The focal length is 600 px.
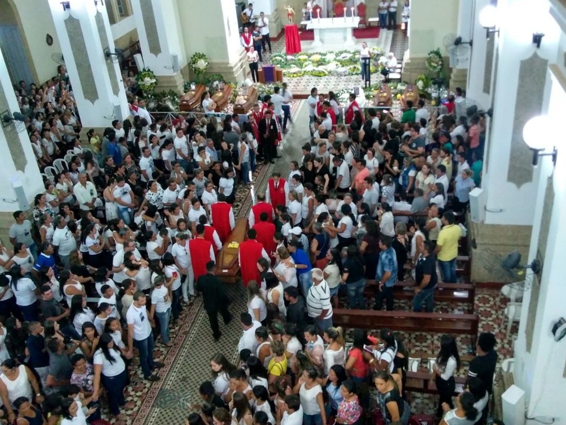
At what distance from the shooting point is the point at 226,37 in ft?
50.0

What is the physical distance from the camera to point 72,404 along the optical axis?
5.05 m

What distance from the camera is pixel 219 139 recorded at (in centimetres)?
1046

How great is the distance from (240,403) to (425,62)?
1135 cm

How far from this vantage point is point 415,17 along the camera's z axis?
1417 centimetres

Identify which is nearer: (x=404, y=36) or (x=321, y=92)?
(x=321, y=92)

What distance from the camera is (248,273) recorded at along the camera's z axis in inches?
287

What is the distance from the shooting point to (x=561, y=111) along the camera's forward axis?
3.99 m

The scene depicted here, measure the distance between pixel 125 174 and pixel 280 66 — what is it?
8893mm

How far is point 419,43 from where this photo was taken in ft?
47.2

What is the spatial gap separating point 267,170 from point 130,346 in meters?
5.62

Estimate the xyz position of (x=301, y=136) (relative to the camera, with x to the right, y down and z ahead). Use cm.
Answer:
(38, -159, 1269)

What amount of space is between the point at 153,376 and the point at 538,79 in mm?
5345

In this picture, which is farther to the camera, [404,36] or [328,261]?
[404,36]

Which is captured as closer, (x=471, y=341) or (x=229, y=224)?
(x=471, y=341)

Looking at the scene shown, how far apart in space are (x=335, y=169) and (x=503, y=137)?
9.77ft

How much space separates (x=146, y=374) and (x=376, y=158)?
15.2ft

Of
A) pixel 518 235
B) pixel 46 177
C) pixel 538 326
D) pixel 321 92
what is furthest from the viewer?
pixel 321 92

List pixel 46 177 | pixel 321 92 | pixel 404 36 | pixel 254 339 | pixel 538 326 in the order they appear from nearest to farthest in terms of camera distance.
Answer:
pixel 538 326, pixel 254 339, pixel 46 177, pixel 321 92, pixel 404 36

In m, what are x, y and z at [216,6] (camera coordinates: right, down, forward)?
(-1.65, -5.09, 14.94)

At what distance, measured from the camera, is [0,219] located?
906 centimetres

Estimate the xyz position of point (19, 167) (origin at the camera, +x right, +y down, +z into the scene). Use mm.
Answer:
(-3914, -669, 9041)

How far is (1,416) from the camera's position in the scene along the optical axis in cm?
564
